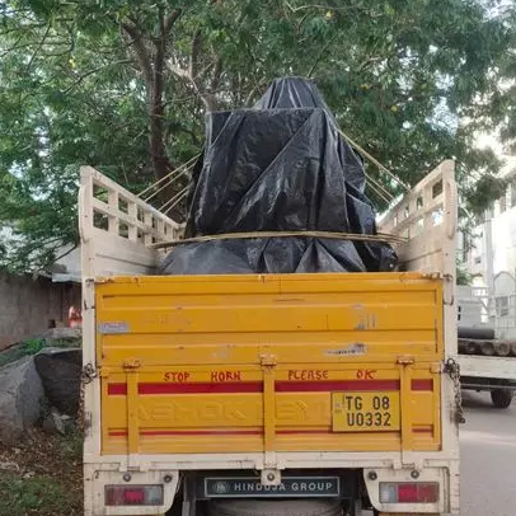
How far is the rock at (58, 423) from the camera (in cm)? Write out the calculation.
Opposite edges: (43, 418), (71, 428)
Physical span ≈ 32.9 cm
Span in pixels = √((71 − 43)² + (428 − 418)²) = 30 px
Focal length ≈ 720 px
Distance from the camera = focal length × physical span ÷ span in pixels = 720 × 32.9 ÷ 30 = 789.6 cm
